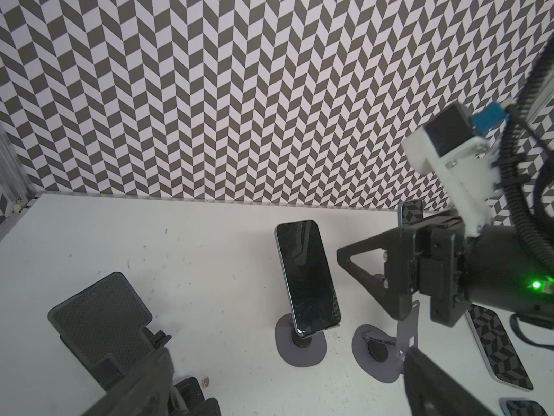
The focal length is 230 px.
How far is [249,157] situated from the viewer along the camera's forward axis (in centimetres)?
56.8

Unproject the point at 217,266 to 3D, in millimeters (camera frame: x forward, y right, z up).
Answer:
(438, -111, -107)

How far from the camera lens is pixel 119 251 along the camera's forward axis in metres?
0.423

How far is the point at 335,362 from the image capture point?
1.124 ft

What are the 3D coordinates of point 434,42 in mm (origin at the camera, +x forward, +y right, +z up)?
(500, 324, 318)

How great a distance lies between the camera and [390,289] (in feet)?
0.592

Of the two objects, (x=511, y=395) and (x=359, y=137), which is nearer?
(x=511, y=395)

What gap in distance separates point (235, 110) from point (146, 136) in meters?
0.193

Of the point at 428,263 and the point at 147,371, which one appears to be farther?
the point at 428,263

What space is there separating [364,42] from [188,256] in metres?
0.519

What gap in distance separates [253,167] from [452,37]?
1.593 feet

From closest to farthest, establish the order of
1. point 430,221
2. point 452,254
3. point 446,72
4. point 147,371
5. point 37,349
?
point 147,371, point 452,254, point 430,221, point 37,349, point 446,72

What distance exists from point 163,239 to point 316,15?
0.482m

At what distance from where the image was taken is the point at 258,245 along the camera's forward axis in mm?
501

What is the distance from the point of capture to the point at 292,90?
1.650 ft

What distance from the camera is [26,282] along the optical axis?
35.3 centimetres

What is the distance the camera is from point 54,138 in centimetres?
47.3

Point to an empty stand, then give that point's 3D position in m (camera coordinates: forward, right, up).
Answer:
[376, 354], at (0.357, 0.159, -0.221)
